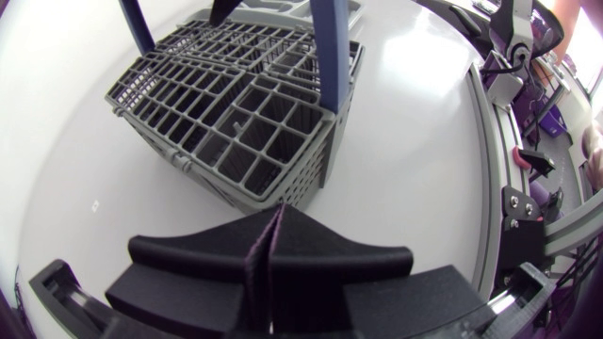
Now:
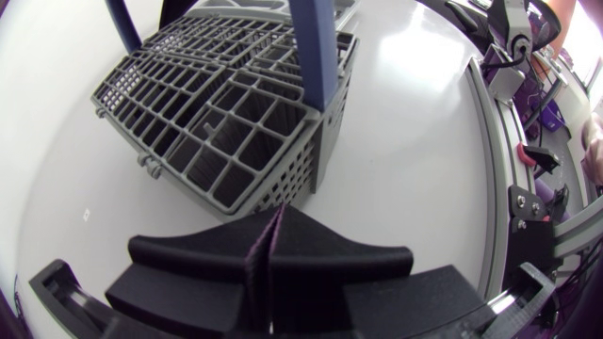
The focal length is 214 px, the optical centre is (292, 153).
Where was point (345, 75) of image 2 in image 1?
[354, 81]
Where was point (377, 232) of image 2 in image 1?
[378, 226]
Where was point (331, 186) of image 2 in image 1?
[336, 184]
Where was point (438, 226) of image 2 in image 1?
[436, 223]
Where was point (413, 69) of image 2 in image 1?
[415, 73]
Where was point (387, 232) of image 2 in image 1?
[388, 227]
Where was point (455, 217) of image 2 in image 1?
[452, 216]
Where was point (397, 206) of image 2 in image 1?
[397, 203]
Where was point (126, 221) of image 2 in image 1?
[138, 215]
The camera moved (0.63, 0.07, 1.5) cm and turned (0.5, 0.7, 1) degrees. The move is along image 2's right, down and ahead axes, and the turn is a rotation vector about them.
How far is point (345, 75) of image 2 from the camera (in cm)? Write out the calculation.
Match in image 1: (354, 81)
Lens distortion: small
Corrected for the turn = (354, 81) rotated by (-0.5, -0.7, -1) degrees = (350, 82)
Parallax in y = 82 - 75 = 7 px, too small to triangulate
Depth ≈ 13.5 cm
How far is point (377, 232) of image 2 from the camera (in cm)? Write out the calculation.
Match in image 1: (378, 226)
Lens distortion: too large to triangulate
Depth ≈ 18.0 cm
